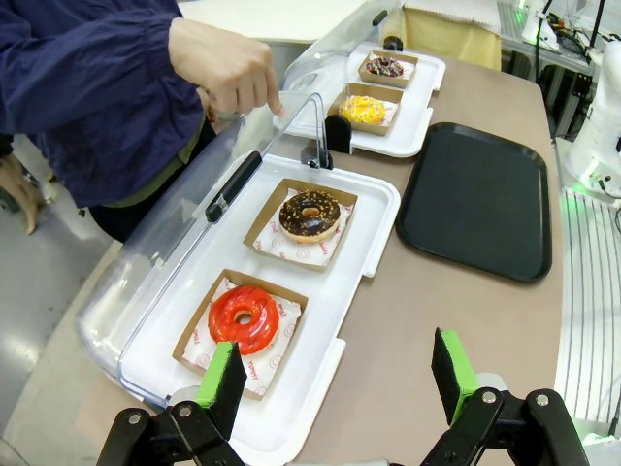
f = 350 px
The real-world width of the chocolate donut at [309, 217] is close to 3.6 inches.
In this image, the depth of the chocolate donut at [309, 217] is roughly 20.9 inches.
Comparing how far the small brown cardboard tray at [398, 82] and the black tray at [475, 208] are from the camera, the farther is the small brown cardboard tray.
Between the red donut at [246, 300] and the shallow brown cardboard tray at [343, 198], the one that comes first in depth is the red donut.
